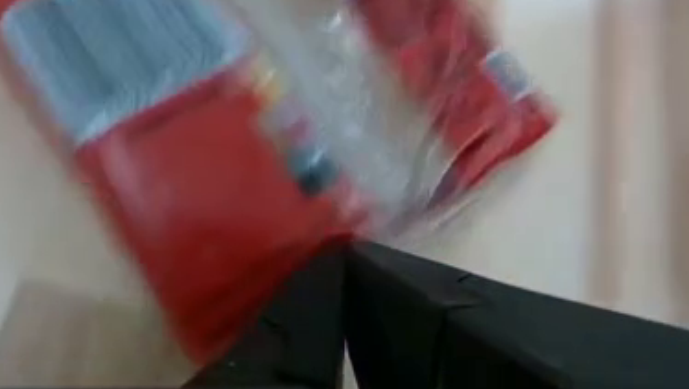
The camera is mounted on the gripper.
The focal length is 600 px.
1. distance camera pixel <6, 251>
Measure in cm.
10.3 cm
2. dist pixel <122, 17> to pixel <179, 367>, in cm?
6.6 cm
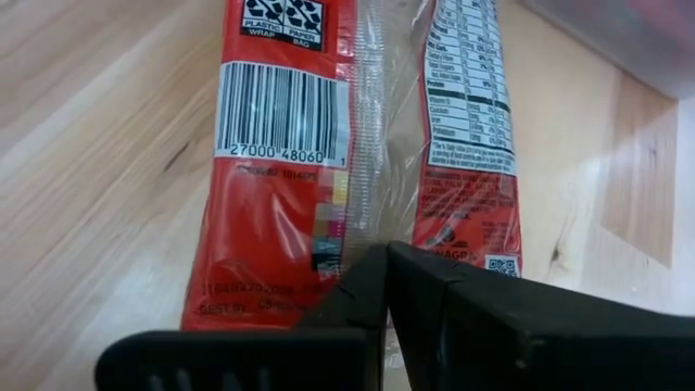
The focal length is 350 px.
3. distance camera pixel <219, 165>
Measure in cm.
9.4 cm
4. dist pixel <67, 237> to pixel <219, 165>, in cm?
4.4 cm
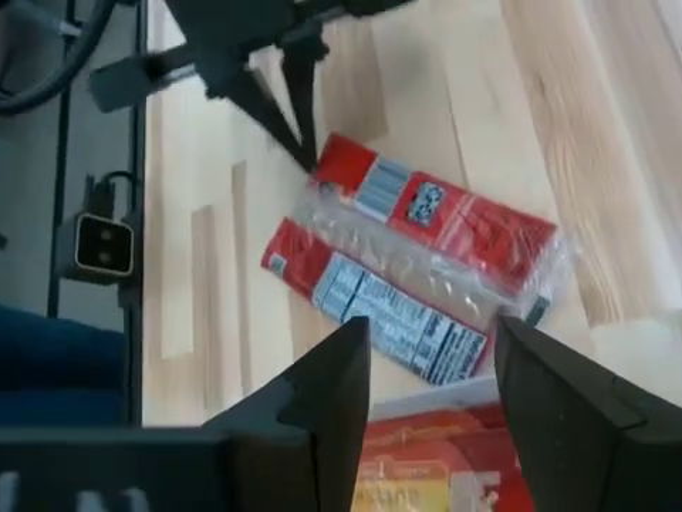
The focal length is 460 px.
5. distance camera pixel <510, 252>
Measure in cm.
23.1 cm
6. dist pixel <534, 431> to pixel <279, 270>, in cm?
23.8 cm
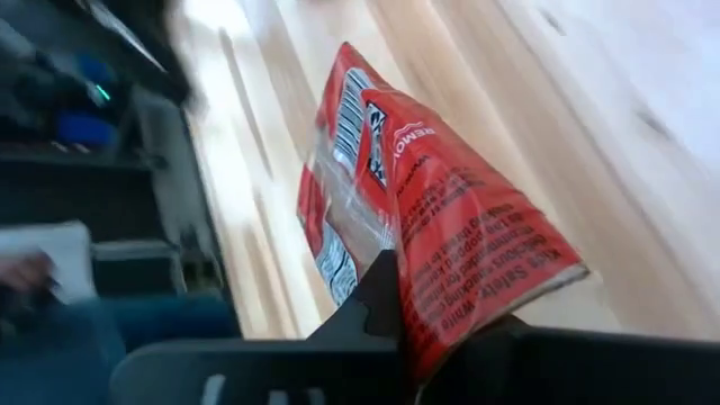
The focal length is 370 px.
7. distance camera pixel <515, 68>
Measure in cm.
21.0 cm
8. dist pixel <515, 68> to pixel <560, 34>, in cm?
2.7 cm
